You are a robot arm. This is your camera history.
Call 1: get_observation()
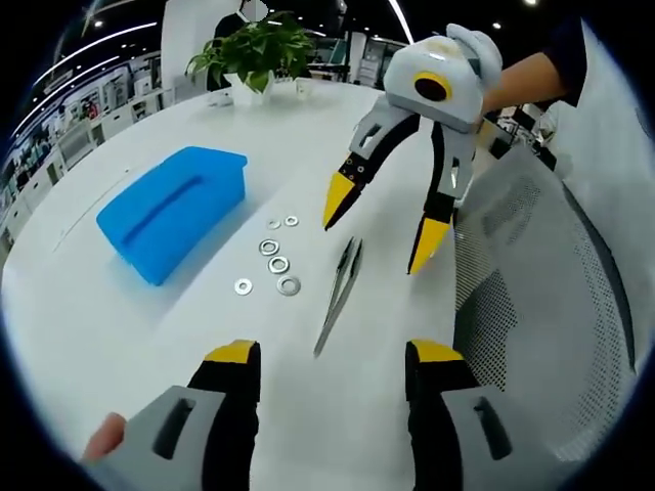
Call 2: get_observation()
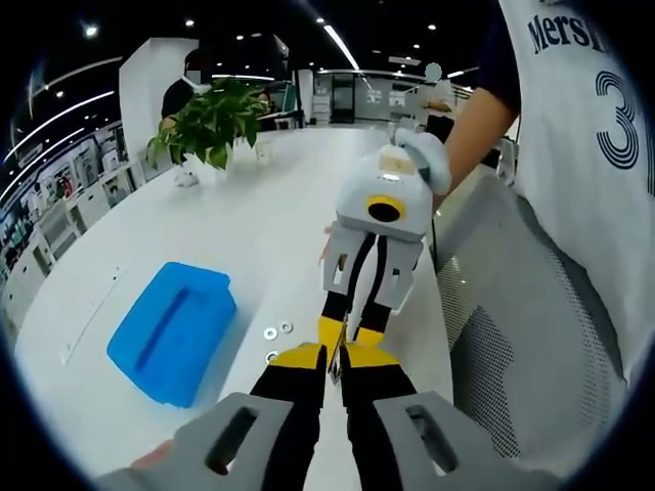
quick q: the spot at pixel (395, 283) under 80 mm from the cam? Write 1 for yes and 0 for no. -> 0
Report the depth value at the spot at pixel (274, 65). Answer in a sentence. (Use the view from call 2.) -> Looking through the camera, the spot at pixel (274, 65) is about 1263 mm away.
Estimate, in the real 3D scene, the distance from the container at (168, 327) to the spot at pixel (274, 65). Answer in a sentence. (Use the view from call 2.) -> Going straight from the container at (168, 327) to the spot at pixel (274, 65) covers 1922 mm.
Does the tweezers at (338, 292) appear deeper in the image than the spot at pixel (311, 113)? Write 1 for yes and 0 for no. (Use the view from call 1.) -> 0
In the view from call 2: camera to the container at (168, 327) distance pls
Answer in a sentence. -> The distance from the camera to the container at (168, 327) is 215 mm.
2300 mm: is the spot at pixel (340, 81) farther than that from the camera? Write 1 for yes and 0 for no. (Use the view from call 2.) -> 1
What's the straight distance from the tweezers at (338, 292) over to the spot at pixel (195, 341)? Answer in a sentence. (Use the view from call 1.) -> The vector from the tweezers at (338, 292) to the spot at pixel (195, 341) has a length of 126 mm.
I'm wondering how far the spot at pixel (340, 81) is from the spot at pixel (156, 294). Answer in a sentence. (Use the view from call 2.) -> The distance separating the spot at pixel (156, 294) and the spot at pixel (340, 81) is roughly 6860 mm.
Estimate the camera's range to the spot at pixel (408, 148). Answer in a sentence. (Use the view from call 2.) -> In camera coordinates, the spot at pixel (408, 148) has a depth of 143 mm.
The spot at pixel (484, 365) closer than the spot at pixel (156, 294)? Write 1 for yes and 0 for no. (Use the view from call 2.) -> 1
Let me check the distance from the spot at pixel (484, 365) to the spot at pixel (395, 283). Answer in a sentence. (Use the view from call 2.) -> A string stretched from the spot at pixel (484, 365) to the spot at pixel (395, 283) would measure 173 mm.
